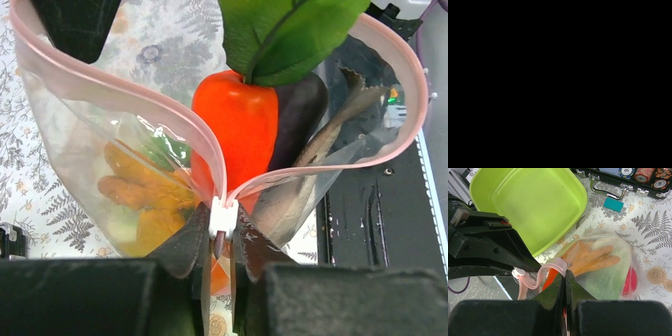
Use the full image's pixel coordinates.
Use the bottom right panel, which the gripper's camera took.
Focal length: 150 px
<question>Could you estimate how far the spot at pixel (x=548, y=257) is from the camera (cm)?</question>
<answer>47.8</answer>
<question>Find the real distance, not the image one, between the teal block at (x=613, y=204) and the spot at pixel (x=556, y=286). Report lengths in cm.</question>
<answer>38.8</answer>
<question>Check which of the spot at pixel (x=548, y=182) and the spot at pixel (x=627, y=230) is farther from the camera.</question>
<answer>spot at pixel (x=548, y=182)</answer>
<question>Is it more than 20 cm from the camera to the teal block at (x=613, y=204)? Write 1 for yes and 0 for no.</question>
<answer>1</answer>
